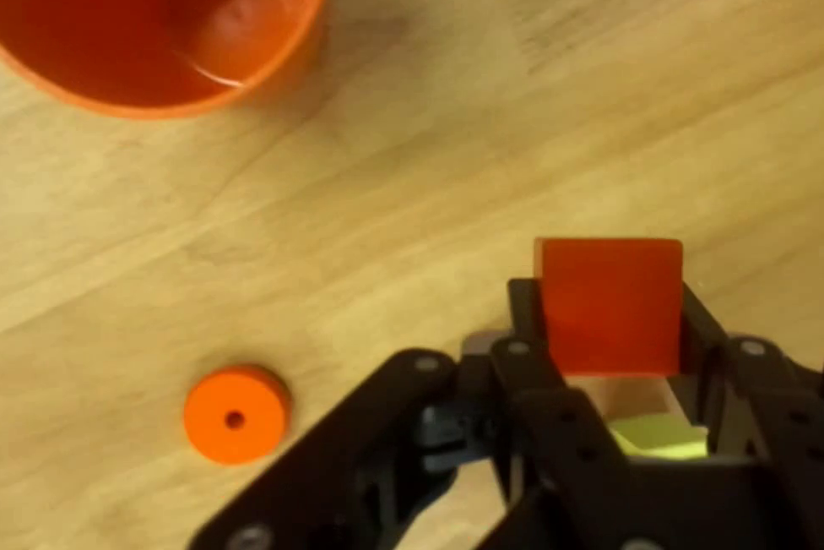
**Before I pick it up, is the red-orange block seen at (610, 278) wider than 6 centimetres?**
No

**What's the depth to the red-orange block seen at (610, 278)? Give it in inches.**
Estimated at 5.9 inches.

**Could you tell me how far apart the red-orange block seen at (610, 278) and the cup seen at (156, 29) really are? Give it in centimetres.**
It comes to 16.4 centimetres.

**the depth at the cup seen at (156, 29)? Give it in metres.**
About 0.199 metres from the camera.

